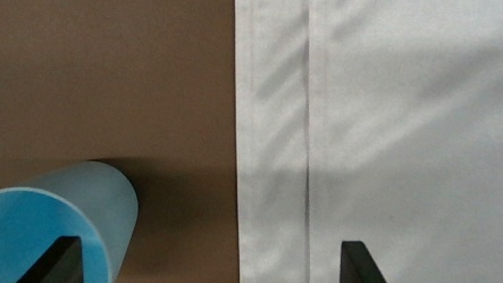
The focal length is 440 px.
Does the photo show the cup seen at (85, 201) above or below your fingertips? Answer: above
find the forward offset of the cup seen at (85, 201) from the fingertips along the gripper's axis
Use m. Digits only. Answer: 0.040
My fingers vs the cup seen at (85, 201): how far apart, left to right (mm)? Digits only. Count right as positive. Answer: -61
